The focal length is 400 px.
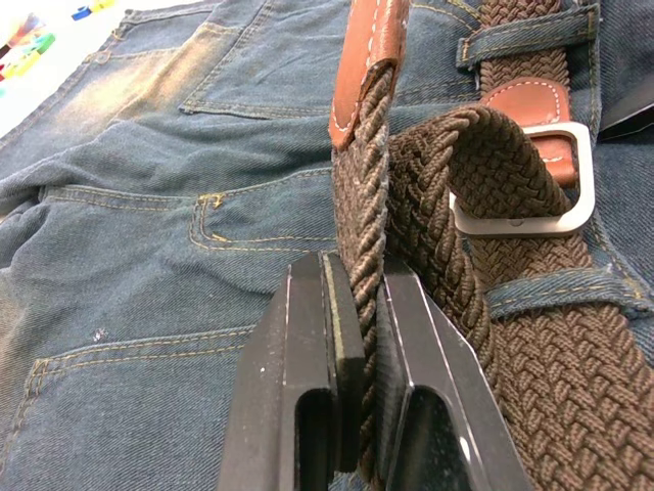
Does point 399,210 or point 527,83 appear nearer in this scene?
point 399,210

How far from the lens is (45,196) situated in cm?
25.7

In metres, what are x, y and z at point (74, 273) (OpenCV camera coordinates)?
(-0.135, 0.014, 0.215)

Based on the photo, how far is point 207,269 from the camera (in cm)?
18.5

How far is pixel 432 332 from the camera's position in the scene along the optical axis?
64 millimetres

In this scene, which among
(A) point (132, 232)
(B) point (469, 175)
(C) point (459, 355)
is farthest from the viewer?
(A) point (132, 232)

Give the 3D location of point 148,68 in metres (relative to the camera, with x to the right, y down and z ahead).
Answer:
(-0.161, -0.164, 0.365)

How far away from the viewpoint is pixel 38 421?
170 mm

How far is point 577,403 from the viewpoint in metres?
0.088

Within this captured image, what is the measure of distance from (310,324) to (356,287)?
0.039 feet

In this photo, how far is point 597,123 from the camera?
0.476 feet

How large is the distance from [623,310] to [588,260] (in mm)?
16

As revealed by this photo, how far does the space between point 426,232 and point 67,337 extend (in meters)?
0.189

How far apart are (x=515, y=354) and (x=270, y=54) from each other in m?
0.266

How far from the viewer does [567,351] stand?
99 millimetres

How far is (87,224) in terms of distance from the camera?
0.230 m

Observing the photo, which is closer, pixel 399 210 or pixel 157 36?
pixel 399 210

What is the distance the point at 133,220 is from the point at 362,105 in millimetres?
188

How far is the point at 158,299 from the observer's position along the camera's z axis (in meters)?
0.187

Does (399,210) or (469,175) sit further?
(469,175)

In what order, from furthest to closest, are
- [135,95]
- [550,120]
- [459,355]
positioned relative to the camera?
[135,95] > [550,120] > [459,355]

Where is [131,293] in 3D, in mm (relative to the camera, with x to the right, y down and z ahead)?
(-94, 22, 195)

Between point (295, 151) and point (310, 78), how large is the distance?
0.075m
